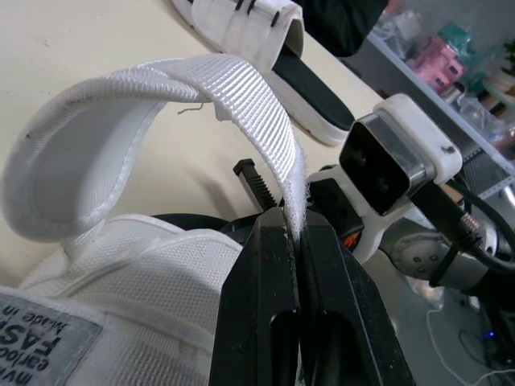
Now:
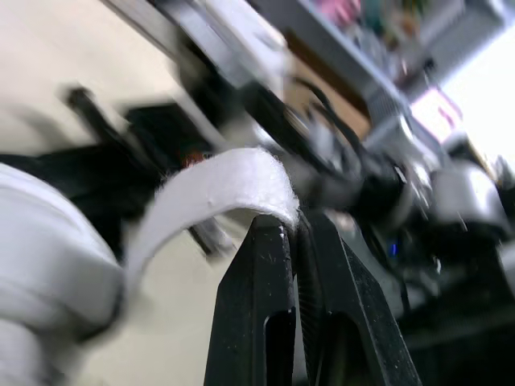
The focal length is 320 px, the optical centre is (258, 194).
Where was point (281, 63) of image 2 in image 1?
[450, 166]
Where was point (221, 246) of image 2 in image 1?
hidden
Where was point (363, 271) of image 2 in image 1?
on the gripper
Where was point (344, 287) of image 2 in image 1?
on the gripper
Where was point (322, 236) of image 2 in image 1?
on the gripper
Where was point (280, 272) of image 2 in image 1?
on the gripper
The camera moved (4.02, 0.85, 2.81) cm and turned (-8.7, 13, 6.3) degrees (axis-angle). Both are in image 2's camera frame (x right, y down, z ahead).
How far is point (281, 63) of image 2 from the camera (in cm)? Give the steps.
Match in image 1: (450, 166)
Lens distortion: small
Corrected for the turn = (450, 166) rotated by (8.7, -13, -6.3) degrees = (359, 105)
Parallax in x = 359 - 281 = 78 px
Pixels from centre = 359 - 258 = 101 px
Depth = (focal length * move right - pixels from centre * move ahead) / parallax = (320 * 4.02 - 101 * 2.81) / 78 = (1286.4 - 283.81) / 78 = 1002.59 / 78 = 12.9 cm
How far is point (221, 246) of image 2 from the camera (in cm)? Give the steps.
Match in image 1: hidden, so can't triangulate
Depth by eye: about 15.2 cm
